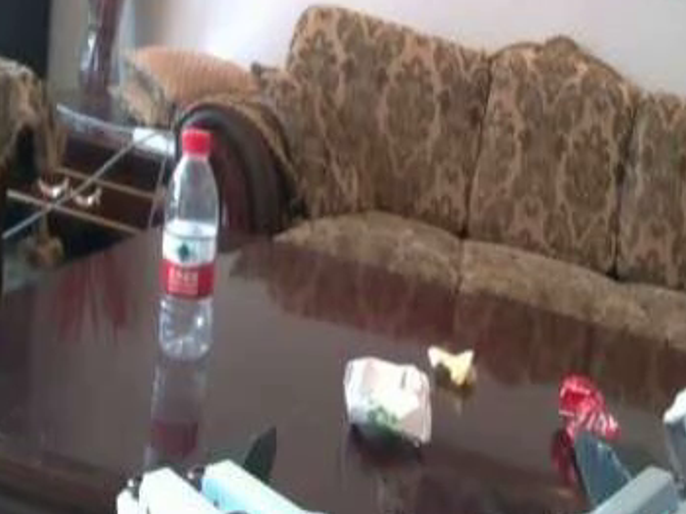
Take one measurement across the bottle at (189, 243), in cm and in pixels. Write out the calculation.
Physical size ≈ 6.3 cm
Edges: (161, 241), (216, 245)
Size in pixels = √((216 − 161)² + (245 − 241)²) = 55 px
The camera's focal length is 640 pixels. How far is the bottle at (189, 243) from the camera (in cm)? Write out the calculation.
Depth = focal length × physical size ÷ size in pixels = 640 × 6.3 ÷ 55 = 73.3 cm
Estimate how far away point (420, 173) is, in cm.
229.2
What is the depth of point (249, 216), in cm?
181.1
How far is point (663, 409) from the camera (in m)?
0.987
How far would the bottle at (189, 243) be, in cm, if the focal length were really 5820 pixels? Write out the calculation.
Depth = focal length × physical size ÷ size in pixels = 5820 × 6.3 ÷ 55 = 666.7 cm
